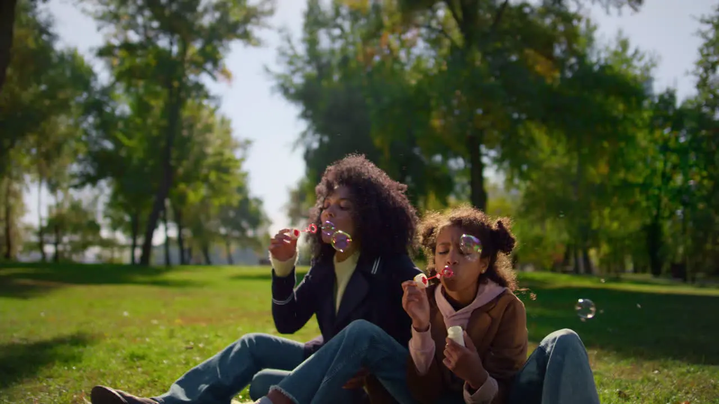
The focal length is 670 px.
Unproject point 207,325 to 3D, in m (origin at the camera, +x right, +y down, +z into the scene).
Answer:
(-2.11, 1.72, 9.34)

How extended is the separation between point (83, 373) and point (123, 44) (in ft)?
79.0

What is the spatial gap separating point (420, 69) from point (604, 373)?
16.5m

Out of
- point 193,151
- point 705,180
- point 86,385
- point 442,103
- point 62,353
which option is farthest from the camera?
point 193,151

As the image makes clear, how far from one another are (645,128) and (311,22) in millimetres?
14546

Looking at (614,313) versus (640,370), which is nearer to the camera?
(640,370)

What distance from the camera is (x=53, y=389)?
500 centimetres

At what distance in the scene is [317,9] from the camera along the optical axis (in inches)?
1171

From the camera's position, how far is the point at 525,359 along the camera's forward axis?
313 centimetres

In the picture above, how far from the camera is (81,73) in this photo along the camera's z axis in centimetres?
3042

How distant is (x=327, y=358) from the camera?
3.19 metres

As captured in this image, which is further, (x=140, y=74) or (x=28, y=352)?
(x=140, y=74)

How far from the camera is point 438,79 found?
17.8 m

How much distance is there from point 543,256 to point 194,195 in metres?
24.5

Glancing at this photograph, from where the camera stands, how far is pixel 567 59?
1916cm

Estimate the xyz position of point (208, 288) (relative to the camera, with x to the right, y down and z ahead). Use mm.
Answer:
(-3851, 2216, 17203)

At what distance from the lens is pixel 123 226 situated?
163ft

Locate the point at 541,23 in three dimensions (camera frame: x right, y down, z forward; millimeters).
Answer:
(5251, -5154, 19469)

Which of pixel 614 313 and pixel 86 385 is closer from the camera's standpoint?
pixel 86 385

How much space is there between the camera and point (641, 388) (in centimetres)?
501

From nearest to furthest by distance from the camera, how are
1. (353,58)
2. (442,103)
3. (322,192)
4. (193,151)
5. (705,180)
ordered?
(322,192) → (442,103) → (705,180) → (353,58) → (193,151)

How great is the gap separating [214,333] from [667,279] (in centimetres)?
2689

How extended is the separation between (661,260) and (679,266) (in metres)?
6.35
